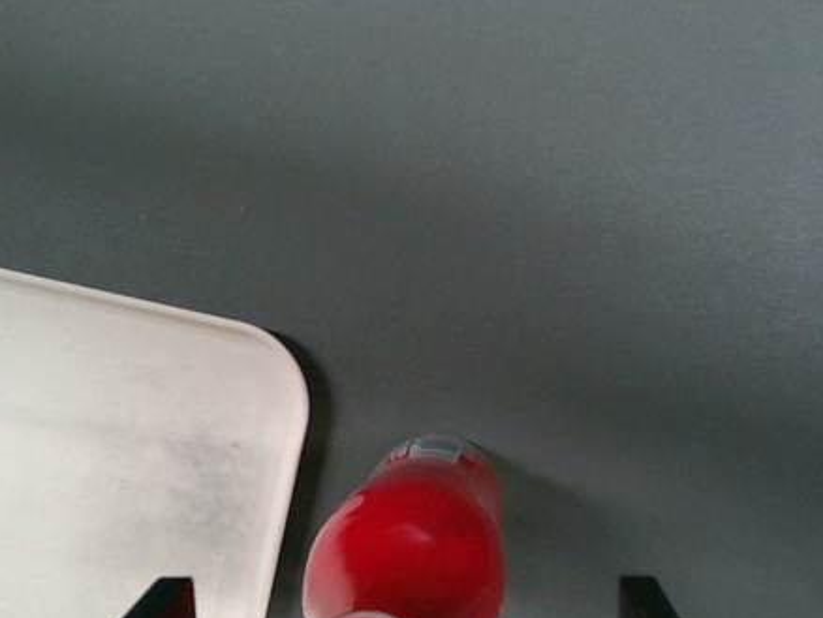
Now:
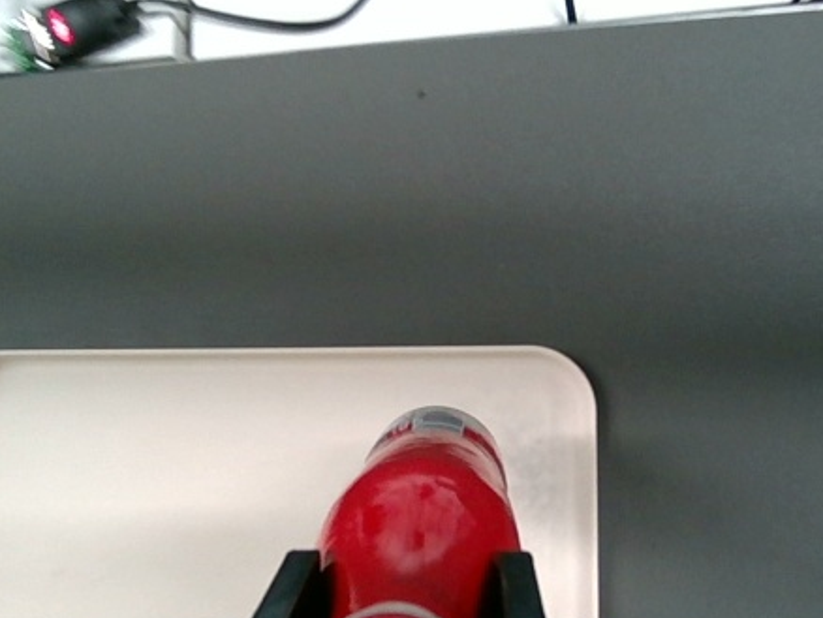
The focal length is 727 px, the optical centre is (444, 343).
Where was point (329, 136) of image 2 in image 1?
out of view
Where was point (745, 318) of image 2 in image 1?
[528, 347]
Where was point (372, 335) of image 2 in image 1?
[55, 259]
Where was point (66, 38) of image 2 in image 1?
out of view
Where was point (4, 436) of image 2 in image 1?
out of view
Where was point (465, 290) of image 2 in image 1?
[186, 228]
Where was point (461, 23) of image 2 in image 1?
out of view
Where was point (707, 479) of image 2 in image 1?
hidden
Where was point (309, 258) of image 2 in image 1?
out of view
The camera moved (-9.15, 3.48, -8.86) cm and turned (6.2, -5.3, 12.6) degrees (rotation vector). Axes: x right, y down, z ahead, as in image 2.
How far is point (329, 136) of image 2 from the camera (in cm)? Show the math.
Same point in image 1: out of view, so can't triangulate
Depth by eye ≈ 40.9 cm
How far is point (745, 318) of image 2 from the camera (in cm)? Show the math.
Same point in image 1: (528, 347)
Lens distortion: small
With the camera's turn undone = (528, 347) rotated by (-6.2, 5.3, -12.6) degrees = (605, 400)
Disparity in x = 605 - 745 = -140 px
Pixels from centre = 605 - 444 = 161 px
Depth = (focal length * move right - pixels from centre * move ahead) / disparity = (727 * (-9.15) - 161 * (-8.86)) / (-140) = (-6652.05 - (-1426.46)) / (-140) = -5225.59 / (-140) = 37.3 cm
